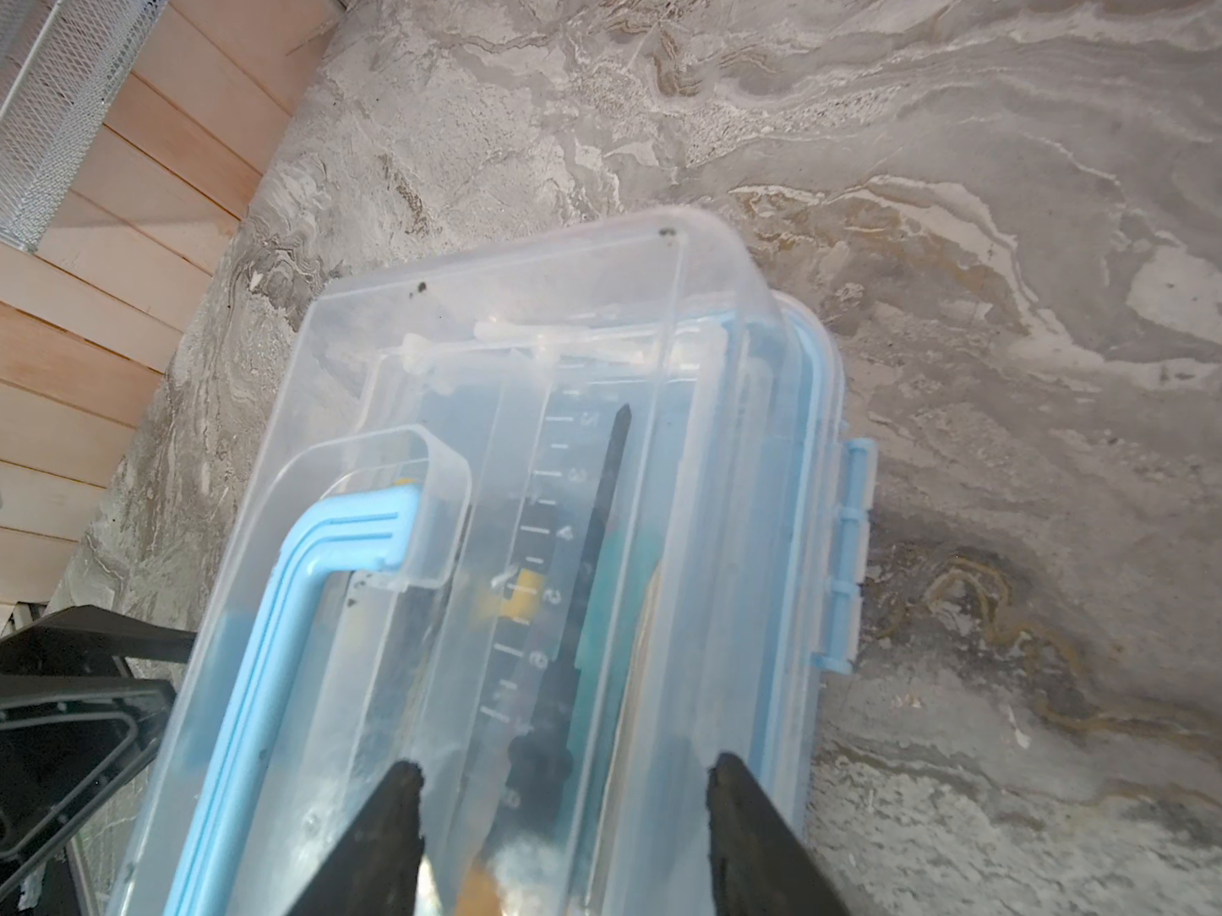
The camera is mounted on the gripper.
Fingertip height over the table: 11.9 cm
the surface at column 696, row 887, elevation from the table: 8.6 cm
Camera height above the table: 20.8 cm
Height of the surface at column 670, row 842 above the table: 9.6 cm
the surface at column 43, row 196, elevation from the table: 14.1 cm
